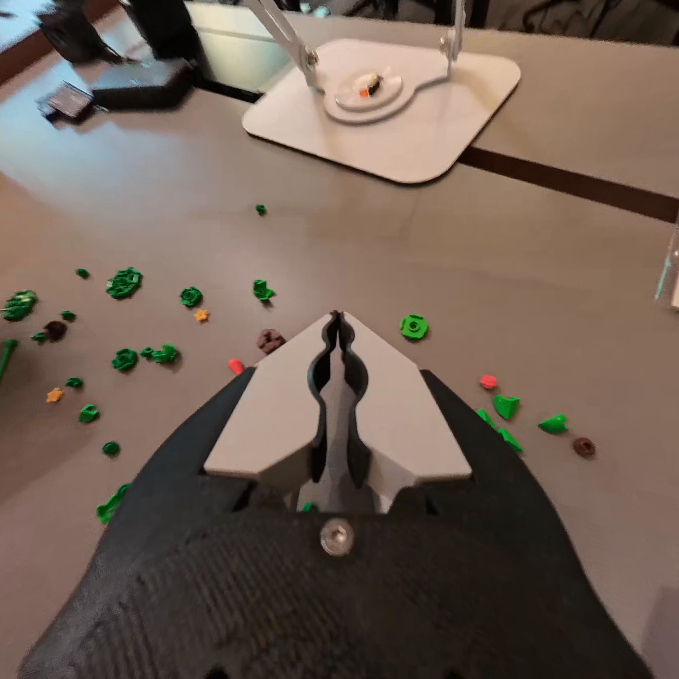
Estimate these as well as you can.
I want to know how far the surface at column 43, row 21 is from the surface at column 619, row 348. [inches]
About 31.9 inches.
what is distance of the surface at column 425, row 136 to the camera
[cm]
About 23.4 centimetres.
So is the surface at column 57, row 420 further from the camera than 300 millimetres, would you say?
Nope.
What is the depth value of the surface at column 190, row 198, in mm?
It's roughly 267 millimetres from the lens.
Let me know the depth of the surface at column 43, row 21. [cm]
I'd estimate 42.7 centimetres.
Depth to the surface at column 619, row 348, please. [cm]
That's 14.6 centimetres.
